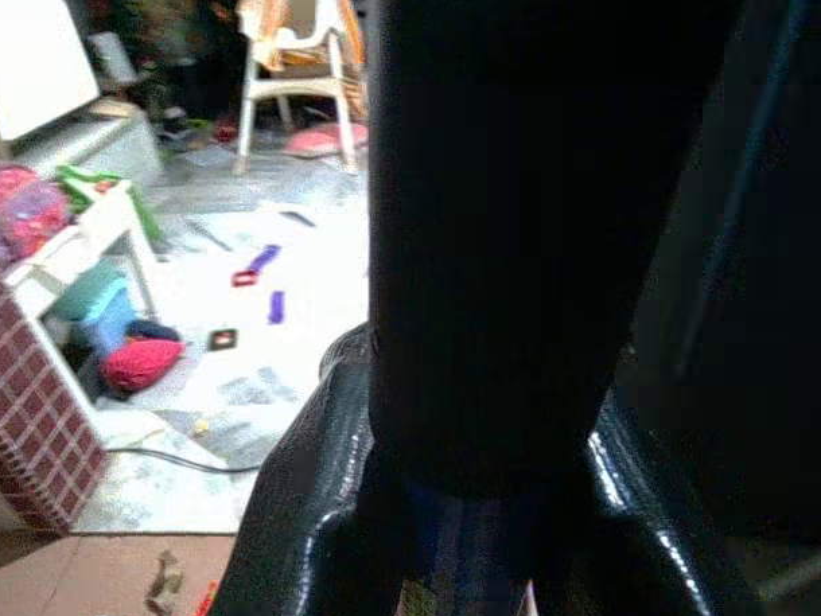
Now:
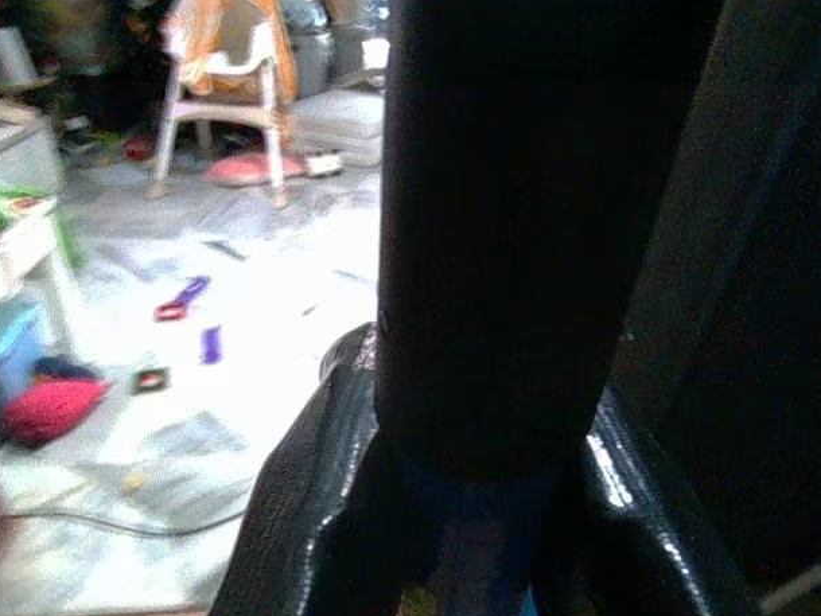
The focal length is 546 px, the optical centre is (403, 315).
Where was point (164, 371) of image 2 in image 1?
[235, 331]
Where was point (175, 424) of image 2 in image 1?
[241, 378]
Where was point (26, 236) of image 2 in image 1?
[102, 213]
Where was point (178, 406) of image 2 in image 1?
[244, 362]
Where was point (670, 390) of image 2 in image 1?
[686, 331]
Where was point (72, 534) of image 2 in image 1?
[152, 467]
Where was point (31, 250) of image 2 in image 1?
[113, 226]
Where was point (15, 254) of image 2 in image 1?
[97, 230]
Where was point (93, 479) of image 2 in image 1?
[171, 423]
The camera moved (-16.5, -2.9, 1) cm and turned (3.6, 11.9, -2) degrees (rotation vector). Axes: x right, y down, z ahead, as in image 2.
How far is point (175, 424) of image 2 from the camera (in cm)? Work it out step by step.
Same point in image 1: (241, 378)
Lens distortion: small
Without the rotation = (241, 378) rotated by (-3.6, -11.9, 2) degrees = (102, 412)
Shift in x = 102 - 175 = -73 px
Pixels from centre = 102 - 403 = -301 px
Depth = (focal length * move right - pixels from centre * move ahead) / shift = (546 * (-16.5) - (-301) * 1) / (-73) = (-9009 - (-301)) / (-73) = -8708 / (-73) = 119.3 cm
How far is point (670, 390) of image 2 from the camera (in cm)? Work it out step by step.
Same point in image 1: (686, 331)
Lens distortion: small
Without the rotation = (686, 331) rotated by (-3.6, -11.9, 2) degrees = (554, 370)
Shift in x = 554 - 670 = -116 px
Pixels from centre = 554 - 403 = 151 px
Depth = (focal length * move right - pixels from centre * move ahead) / shift = (546 * (-16.5) - 151 * 1) / (-116) = (-9009 - 151) / (-116) = -9160 / (-116) = 79.0 cm
